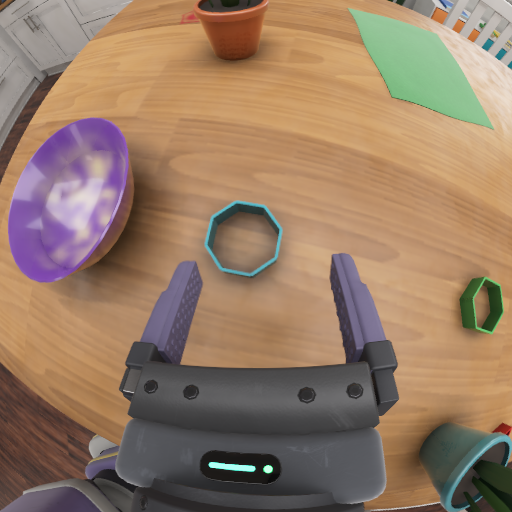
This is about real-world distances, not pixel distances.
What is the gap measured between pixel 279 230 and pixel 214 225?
5.2cm

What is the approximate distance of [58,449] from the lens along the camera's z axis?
0.815 m

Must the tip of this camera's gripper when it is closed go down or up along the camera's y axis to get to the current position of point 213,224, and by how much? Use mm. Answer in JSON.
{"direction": "up", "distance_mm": 32}

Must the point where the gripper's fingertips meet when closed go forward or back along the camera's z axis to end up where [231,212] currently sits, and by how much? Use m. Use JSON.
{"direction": "forward", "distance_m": 0.073}

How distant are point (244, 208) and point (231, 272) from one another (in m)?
0.054

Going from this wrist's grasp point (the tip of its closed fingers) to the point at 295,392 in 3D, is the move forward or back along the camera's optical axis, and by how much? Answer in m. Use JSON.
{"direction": "back", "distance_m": 0.071}

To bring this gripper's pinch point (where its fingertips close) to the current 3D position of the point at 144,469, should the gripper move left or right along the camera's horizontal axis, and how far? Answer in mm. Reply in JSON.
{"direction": "left", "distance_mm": 32}

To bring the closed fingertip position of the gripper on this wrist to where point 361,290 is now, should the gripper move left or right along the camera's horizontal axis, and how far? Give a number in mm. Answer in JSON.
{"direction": "right", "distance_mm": 40}

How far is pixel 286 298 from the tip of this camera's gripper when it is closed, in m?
0.076

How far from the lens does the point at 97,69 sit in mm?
261

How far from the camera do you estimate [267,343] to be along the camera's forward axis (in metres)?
0.193

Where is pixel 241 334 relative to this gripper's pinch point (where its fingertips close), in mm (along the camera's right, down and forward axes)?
(-16, 56, 65)

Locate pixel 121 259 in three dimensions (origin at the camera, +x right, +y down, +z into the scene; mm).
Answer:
(-123, 3, 208)

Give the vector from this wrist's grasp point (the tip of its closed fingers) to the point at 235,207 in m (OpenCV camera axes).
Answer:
(-0.020, -0.046, 0.069)

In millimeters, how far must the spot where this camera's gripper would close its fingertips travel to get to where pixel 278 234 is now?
78

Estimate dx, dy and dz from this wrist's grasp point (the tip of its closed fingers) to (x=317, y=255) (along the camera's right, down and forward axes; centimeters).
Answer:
(4.7, -0.7, 7.3)

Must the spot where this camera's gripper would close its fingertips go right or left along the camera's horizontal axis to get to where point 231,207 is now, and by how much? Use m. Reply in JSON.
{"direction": "left", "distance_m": 0.023}

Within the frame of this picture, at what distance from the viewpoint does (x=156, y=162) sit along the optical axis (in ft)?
0.732

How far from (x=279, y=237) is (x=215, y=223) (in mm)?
54

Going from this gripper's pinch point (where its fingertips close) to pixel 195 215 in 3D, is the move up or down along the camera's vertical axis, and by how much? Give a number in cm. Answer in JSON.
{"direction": "up", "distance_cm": 4.2}
